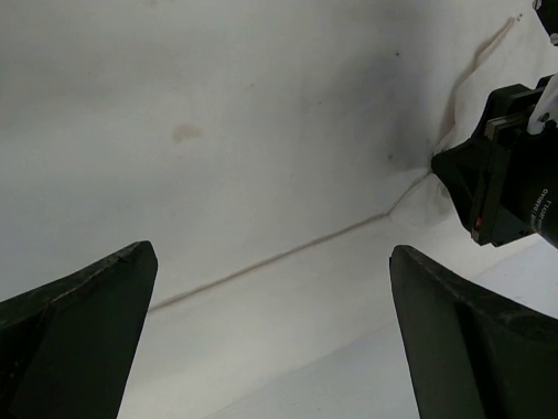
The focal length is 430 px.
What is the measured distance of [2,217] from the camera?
0.217 metres

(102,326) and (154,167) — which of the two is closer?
(102,326)

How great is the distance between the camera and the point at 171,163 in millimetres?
250

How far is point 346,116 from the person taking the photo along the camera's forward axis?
29.8cm

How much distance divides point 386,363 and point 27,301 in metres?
0.393

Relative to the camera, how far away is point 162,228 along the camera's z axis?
0.261m

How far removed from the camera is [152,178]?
0.247 metres

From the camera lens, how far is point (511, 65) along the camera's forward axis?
36.4cm

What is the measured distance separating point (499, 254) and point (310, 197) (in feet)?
0.882

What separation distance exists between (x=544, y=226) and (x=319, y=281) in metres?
0.165

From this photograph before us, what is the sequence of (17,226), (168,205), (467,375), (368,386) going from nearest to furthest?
(467,375), (17,226), (168,205), (368,386)

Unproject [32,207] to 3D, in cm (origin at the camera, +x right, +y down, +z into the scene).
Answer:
(-12.6, -0.1, 22.2)

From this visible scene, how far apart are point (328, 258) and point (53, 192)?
197 mm

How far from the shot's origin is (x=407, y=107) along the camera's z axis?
0.323 meters

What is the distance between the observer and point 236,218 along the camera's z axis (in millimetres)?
284

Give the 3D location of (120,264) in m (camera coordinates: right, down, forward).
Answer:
(-0.045, 0.015, 0.123)

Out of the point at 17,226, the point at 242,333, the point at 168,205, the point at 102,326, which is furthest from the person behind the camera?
the point at 242,333

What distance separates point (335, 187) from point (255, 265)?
3.17 inches

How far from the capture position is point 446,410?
9.8 centimetres

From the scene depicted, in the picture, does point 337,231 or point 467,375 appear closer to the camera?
point 467,375

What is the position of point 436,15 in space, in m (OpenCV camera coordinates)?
(0.113, -0.139, 0.305)

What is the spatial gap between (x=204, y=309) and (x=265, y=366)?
0.084 m
